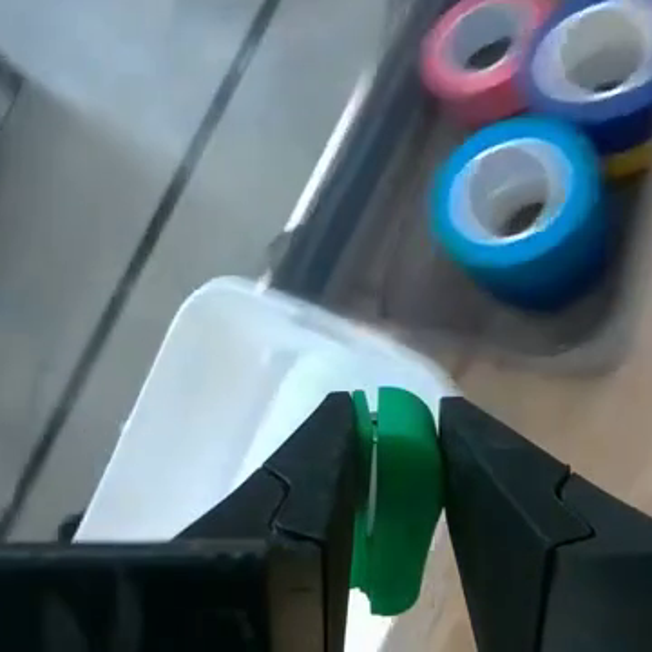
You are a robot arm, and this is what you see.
### Any idea how wide the blue roll near (522, 191) is? Tell me briefly.
Maybe 2.4 inches.

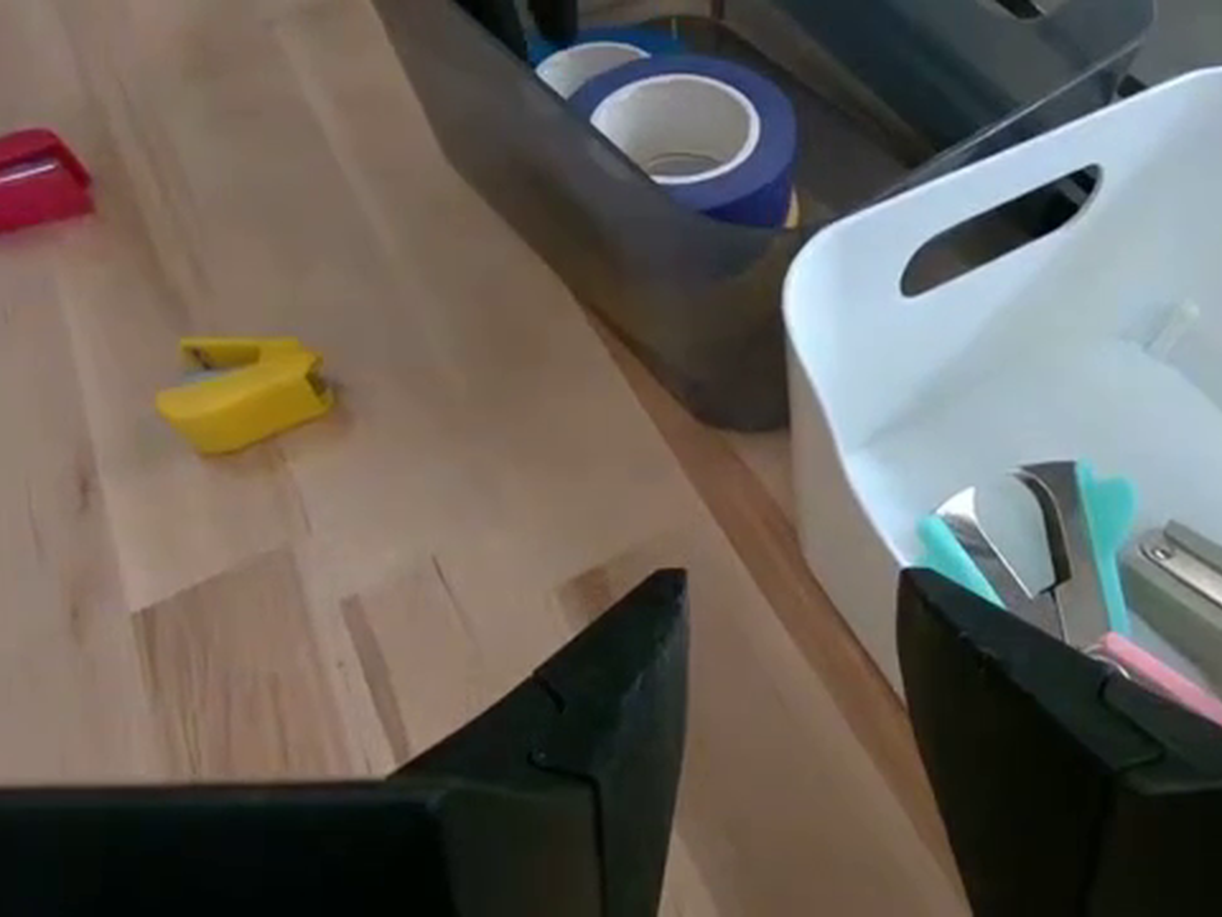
### Any idea how wide the yellow stapler near (255, 390) is? Tell me briefly.
Maybe 1.1 inches.

